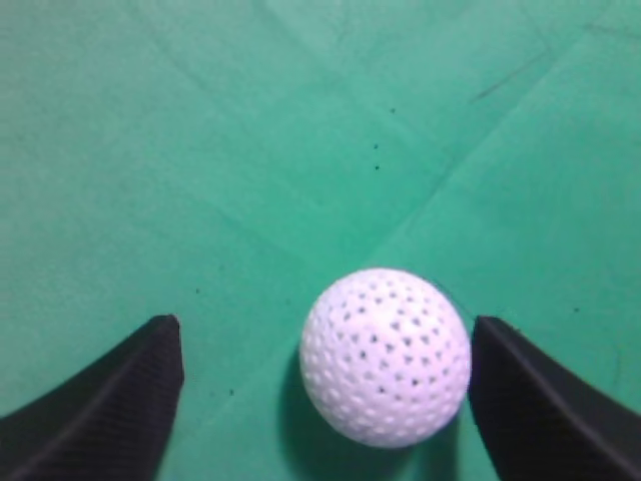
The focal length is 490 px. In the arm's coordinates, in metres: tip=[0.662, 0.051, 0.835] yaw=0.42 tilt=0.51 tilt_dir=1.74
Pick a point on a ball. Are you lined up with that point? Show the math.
Ball: pixel (387, 357)
Going straight down, the gripper lands at: (329, 354)
Error right in the picture ≈ 0.008 m
Error up in the picture ≈ 0.002 m
Picture right, in the arm's axes = (cos(yaw), sin(yaw)) = (cos(0.42), sin(0.42)) = (0.913, 0.408)
Picture up, in the arm's axes = (-sin(yaw), cos(yaw)) = (-0.408, 0.913)
Move = error right · picture right + error up · picture up = 0.008 · (0.913, 0.408) + 0.002 · (-0.408, 0.913) = (0.006, 0.005) m
Goal = tip + move = (0.662, 0.051) + (0.006, 0.005) = (0.668, 0.056) m
Length of the move = √(0.006² + 0.005²) = 0.008 m
Lined up (within 0.02 m)? 0.008 < 0.02, so yes
